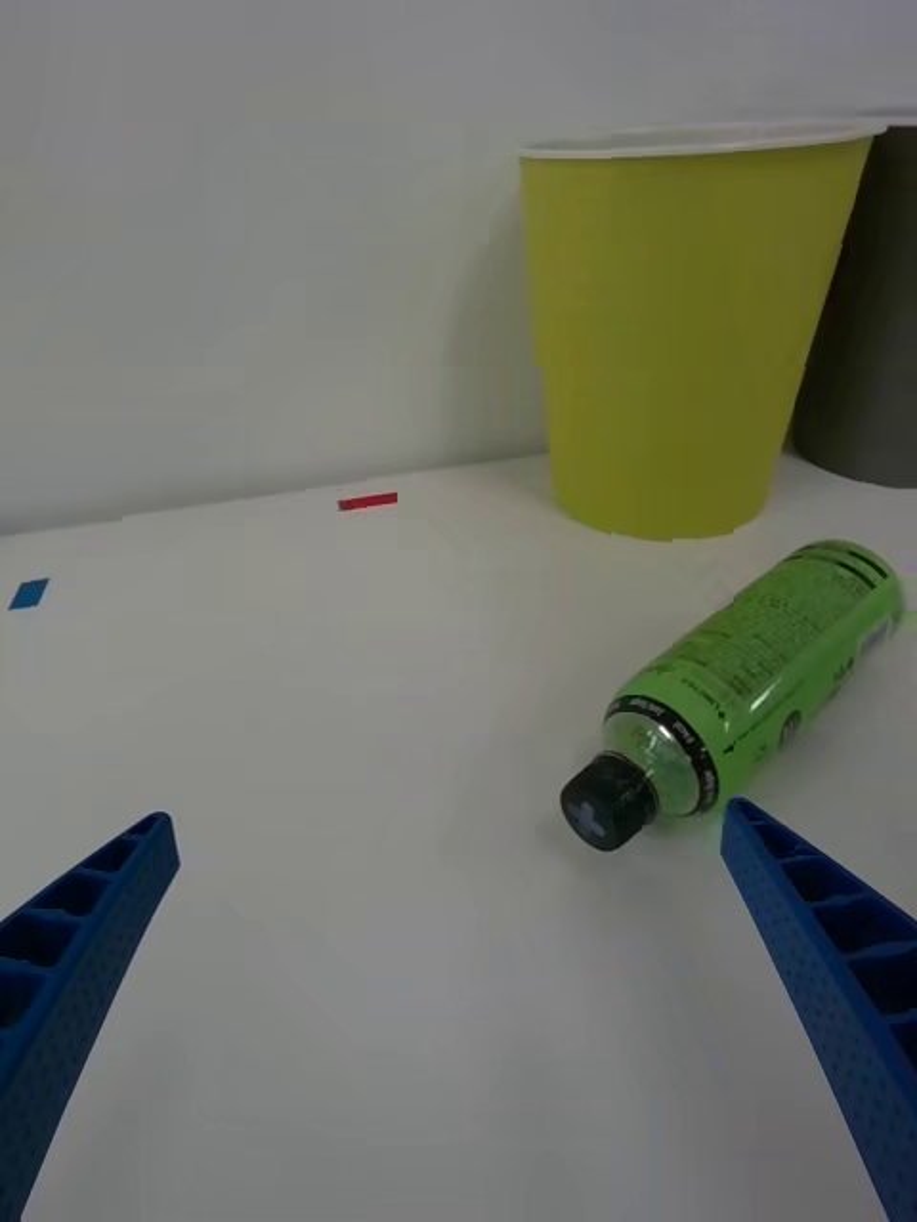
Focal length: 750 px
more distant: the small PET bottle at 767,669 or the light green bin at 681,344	the light green bin
